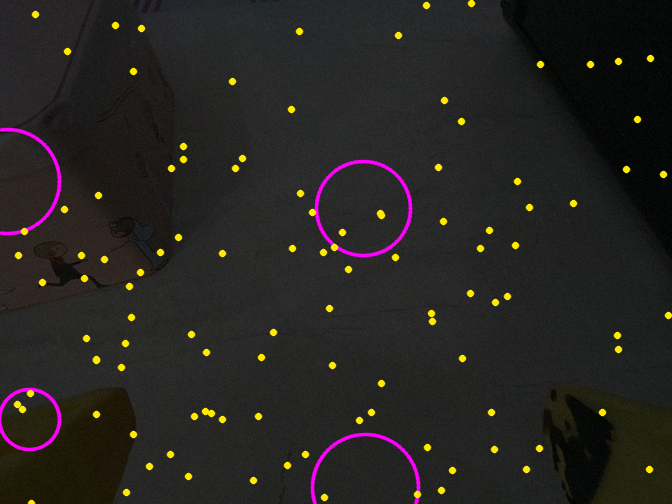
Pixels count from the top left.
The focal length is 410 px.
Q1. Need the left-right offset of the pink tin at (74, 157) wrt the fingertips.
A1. Just about 9.1 cm to the left.

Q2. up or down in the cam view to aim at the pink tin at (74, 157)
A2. Head up to aim at the pink tin at (74, 157).

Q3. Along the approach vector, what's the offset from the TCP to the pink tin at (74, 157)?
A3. About 7.4 cm along the axis.

